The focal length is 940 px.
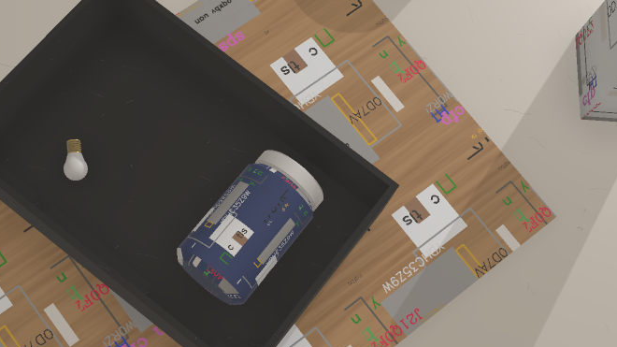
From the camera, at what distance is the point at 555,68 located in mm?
890

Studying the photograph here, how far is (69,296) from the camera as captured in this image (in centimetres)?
77.0

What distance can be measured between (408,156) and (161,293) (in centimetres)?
25.0

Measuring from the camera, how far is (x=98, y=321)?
0.767 m

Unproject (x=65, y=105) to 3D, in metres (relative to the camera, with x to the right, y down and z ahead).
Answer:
(-0.213, -0.060, 0.819)

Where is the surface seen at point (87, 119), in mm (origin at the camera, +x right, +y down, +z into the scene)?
(-193, -47, 817)

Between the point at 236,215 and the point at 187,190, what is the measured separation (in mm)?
89

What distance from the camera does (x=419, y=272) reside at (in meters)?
0.810

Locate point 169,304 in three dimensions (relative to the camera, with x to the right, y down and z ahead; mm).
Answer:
(-115, 109, 774)

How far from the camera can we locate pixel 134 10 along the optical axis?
0.815 m

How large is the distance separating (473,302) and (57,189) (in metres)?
0.370

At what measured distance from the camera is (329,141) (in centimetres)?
76.1

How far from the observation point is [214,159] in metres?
0.819

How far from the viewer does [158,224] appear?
2.608ft

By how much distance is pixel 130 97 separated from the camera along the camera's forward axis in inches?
32.59
